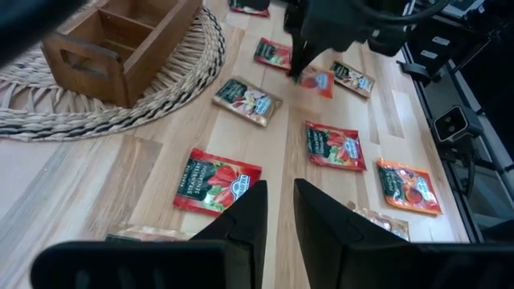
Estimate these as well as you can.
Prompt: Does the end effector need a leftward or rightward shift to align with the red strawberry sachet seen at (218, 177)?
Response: Pretty sure it's left.

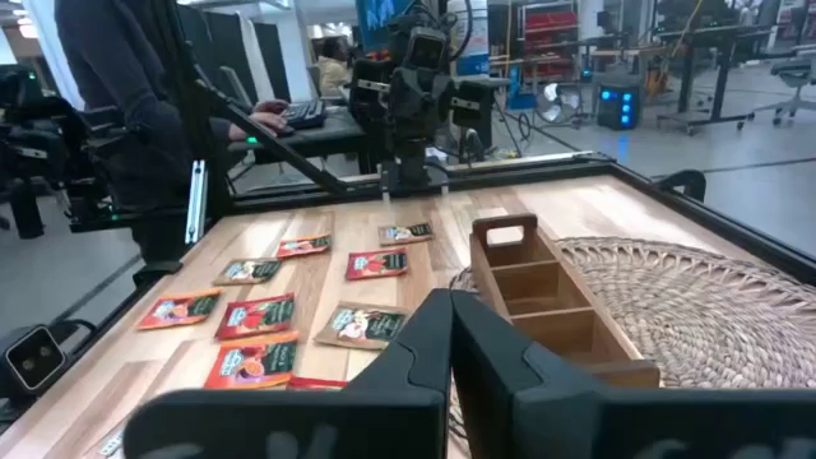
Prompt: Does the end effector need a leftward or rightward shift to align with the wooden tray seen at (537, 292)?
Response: Pretty sure it's right.

